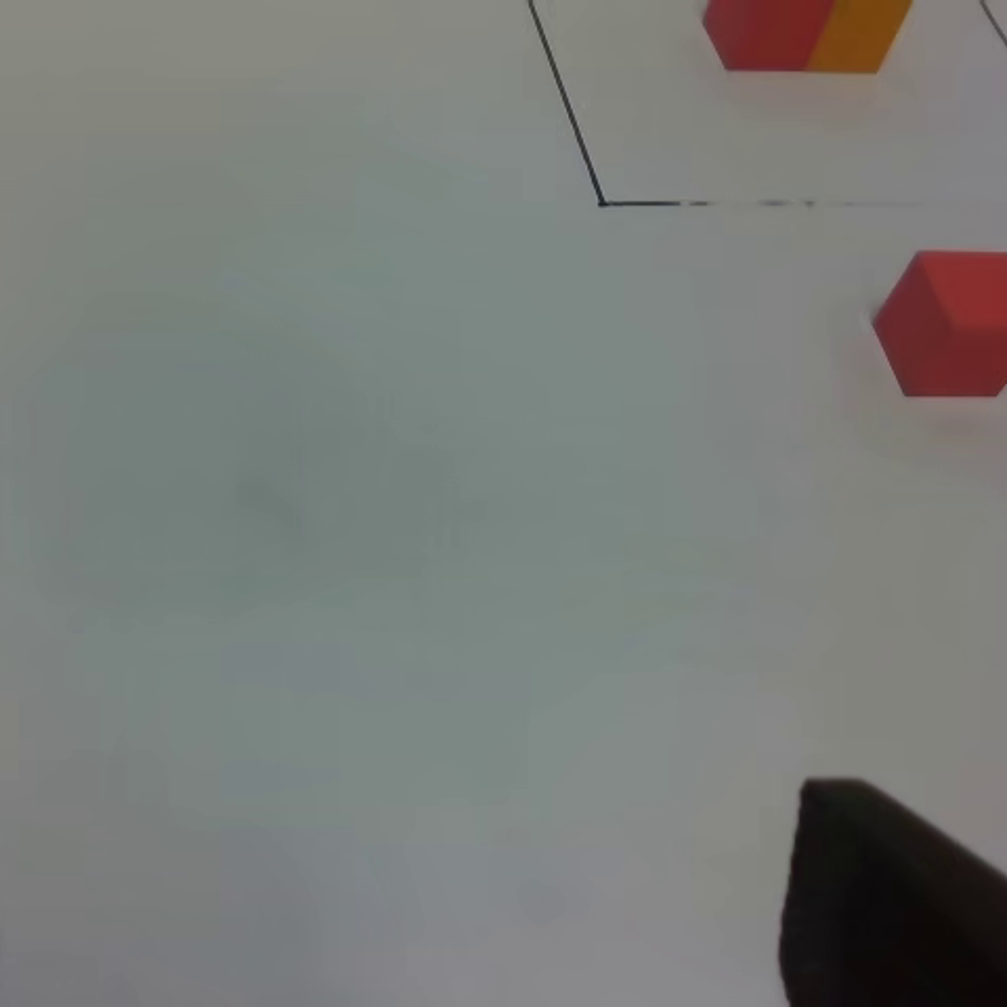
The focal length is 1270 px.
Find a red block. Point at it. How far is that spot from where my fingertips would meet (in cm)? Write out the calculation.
Where the fingertips would meet: pixel (401, 821), depth ≈ 12.4 cm
Red block: pixel (957, 319), depth ≈ 46.2 cm
Ahead = object depth - fingertip depth = 46.2 - 12.4 = 33.8 cm
Right of the fingertips ≈ 20.9 cm
Down from the fingertips ≈ -9.9 cm
Straight-line distance = √(ahead² + right² + down²) = √(33.8² + 20.9² + (-9.9)²) = 41.0 cm
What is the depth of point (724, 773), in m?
0.39
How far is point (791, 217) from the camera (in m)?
0.55
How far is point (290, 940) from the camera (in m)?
0.35
